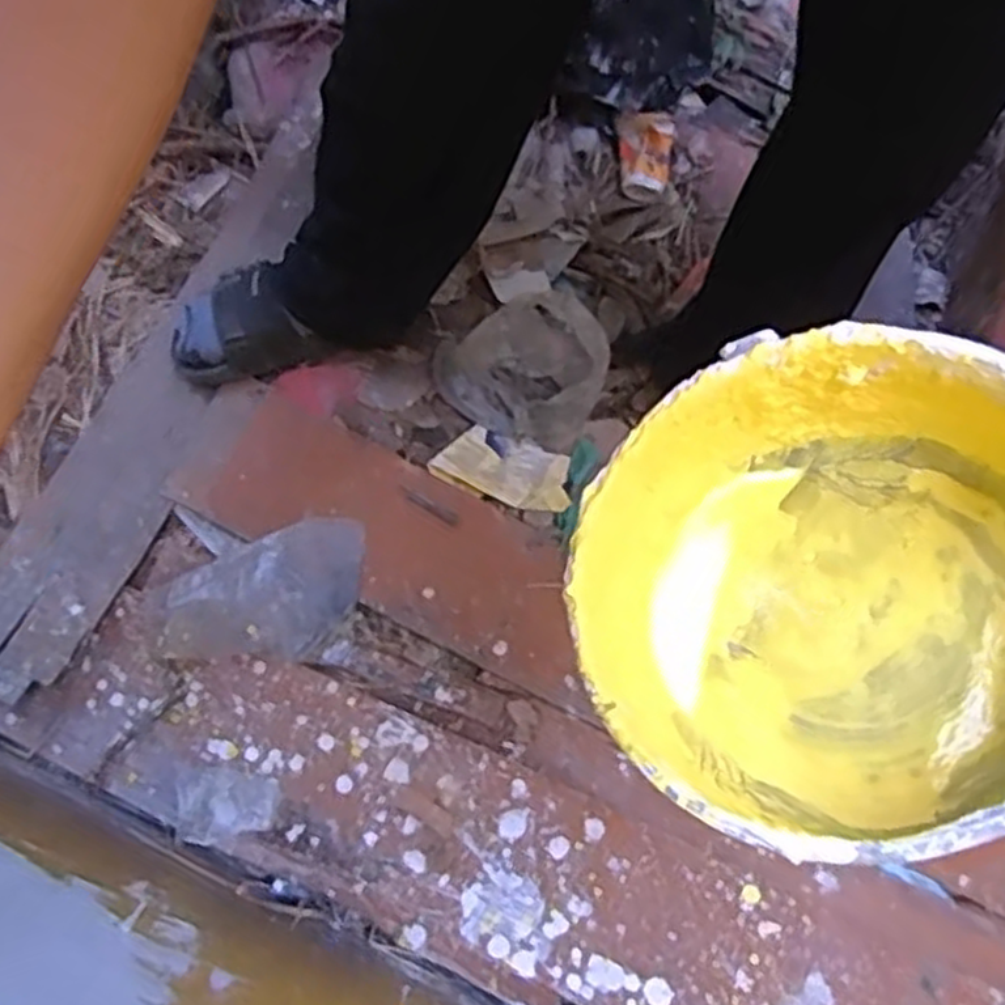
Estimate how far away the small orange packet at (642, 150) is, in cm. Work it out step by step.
Edges: (635, 113), (635, 198)
Real size ~ 9.8 cm
Size in pixels = 198 - 113 = 85 px
Focal length ~ 940 px
Depth = focal length * real size / size in pixels = 940 * 9.8 / 85 = 108.4 cm
